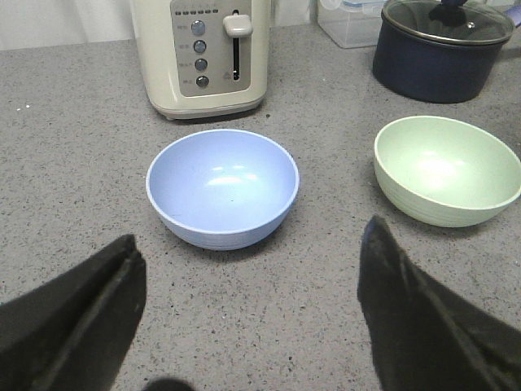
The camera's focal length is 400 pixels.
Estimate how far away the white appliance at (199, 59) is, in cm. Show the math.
Physical size ≈ 14.6 cm
Opposite edges: (140, 59), (267, 59)
Size in the image = 267 − 140 = 127 px
Depth = focal length × physical size ÷ size in the image = 400 × 14.6 ÷ 127 = 46.0 cm
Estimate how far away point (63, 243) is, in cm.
36.3
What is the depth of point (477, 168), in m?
0.411
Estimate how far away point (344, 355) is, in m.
0.296
